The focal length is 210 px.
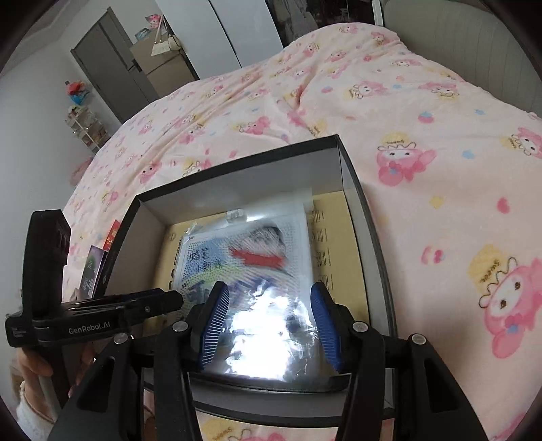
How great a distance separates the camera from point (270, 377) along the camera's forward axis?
151 mm

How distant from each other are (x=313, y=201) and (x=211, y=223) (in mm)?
139

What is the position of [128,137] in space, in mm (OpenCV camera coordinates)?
(-694, -463, 784)

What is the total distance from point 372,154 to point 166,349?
0.304 metres

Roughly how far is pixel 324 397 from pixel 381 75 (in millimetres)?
560

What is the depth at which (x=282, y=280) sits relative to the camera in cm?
18.9

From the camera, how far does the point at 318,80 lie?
432 millimetres

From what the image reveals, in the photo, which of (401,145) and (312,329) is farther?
(401,145)

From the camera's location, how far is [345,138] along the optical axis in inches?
11.60

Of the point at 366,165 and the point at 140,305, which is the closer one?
the point at 140,305

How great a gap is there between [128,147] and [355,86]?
0.900m

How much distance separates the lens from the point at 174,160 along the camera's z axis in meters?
0.470

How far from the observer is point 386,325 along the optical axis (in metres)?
0.105

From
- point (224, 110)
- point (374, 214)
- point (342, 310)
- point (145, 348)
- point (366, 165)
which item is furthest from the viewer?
point (224, 110)

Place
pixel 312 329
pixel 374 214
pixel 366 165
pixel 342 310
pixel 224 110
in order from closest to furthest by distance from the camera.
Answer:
pixel 342 310, pixel 312 329, pixel 374 214, pixel 366 165, pixel 224 110

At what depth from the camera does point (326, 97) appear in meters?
0.374

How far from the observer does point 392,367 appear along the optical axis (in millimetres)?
62

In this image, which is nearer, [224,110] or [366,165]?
[366,165]

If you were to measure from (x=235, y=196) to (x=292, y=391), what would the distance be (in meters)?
0.234

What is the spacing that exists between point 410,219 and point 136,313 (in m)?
0.269

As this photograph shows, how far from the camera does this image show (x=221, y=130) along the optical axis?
471 millimetres

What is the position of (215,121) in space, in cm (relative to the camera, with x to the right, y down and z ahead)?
(-15.2, -31.1, 52.0)

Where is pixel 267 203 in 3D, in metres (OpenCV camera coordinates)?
(-0.003, -0.036, 0.266)
